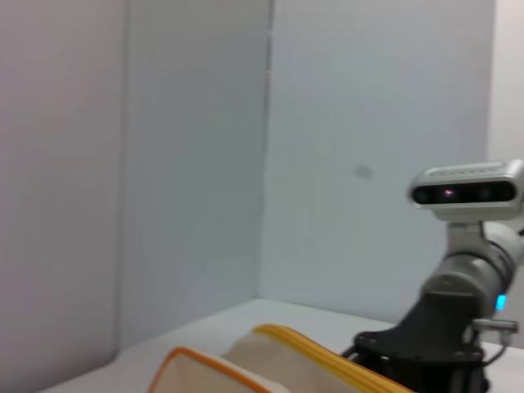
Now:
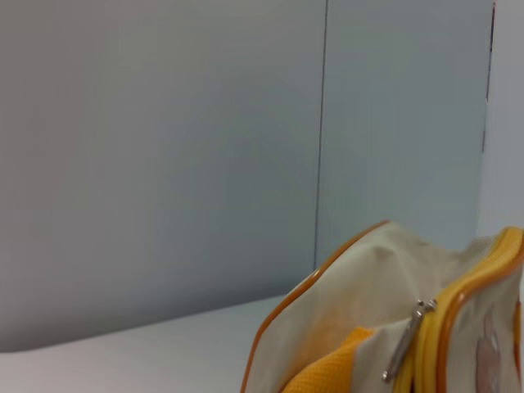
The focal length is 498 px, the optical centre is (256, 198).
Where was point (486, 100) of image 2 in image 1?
[264, 168]
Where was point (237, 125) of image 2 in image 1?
[33, 202]
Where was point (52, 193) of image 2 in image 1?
out of view
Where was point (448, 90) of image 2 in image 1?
[233, 160]
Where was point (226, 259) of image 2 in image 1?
[16, 343]
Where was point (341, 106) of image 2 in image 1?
[141, 178]
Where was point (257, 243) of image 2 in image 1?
[51, 321]
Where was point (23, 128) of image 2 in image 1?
out of view
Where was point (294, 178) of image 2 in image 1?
[93, 250]
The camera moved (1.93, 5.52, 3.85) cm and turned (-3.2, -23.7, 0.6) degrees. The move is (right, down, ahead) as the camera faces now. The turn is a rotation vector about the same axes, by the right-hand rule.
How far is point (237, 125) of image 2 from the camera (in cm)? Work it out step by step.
In image 1: (33, 202)
Lens distortion: small
Corrected for the turn = (33, 202) rotated by (3.2, 23.7, -0.6) degrees = (252, 176)
Disparity in y = 176 - 125 = 51 px
Pixels from centre = 176 - 198 = -22 px
Depth = (focal length * move down - pixels from centre * move ahead) / disparity = (498 * 5.52 - (-22) * 3.85) / 51 = (2748.96 - (-84.7)) / 51 = 2833.66 / 51 = 55.6 cm
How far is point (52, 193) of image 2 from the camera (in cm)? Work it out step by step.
In image 1: out of view, so can't triangulate
Depth by eye ~ 44.7 cm
